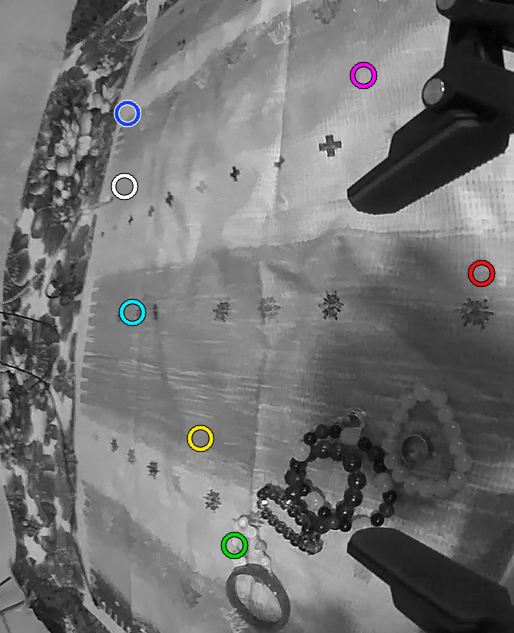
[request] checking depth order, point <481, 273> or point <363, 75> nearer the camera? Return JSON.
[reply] {"answer": "point <481, 273>"}
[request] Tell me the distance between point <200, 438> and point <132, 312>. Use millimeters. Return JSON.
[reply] {"answer_mm": 215}
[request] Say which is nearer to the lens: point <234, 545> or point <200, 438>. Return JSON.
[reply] {"answer": "point <234, 545>"}
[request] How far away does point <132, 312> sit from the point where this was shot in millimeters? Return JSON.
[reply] {"answer_mm": 508}
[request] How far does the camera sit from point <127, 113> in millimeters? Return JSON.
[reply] {"answer_mm": 637}
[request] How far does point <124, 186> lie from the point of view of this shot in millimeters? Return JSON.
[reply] {"answer_mm": 582}
